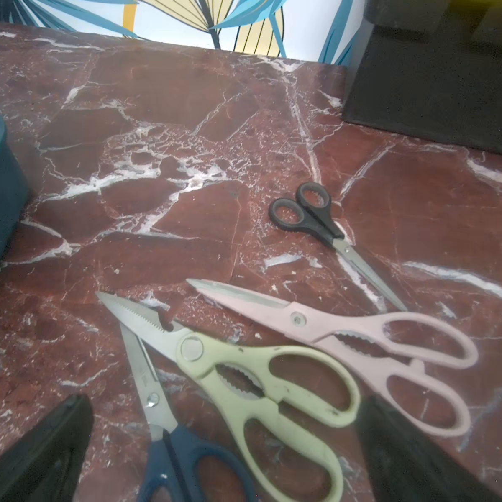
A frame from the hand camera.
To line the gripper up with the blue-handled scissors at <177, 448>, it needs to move 27 millimetres left.
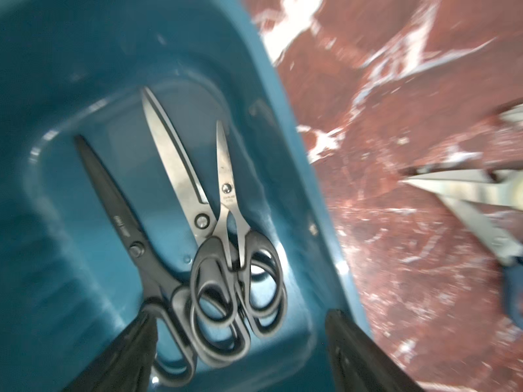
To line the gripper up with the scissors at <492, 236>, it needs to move 182 millimetres right.
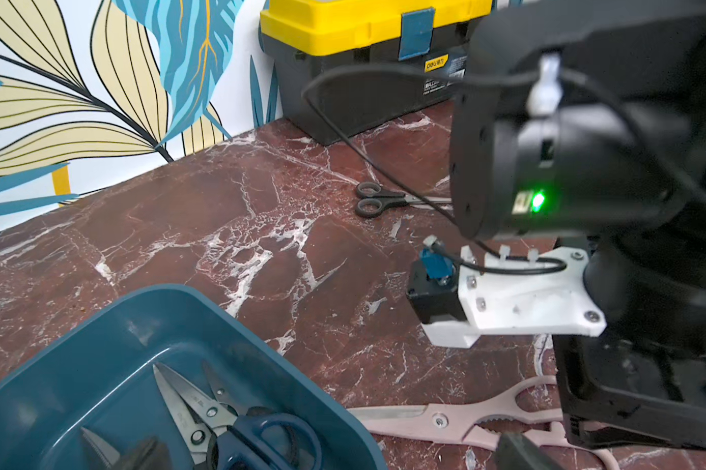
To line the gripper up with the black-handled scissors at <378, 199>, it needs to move 61 millimetres right.
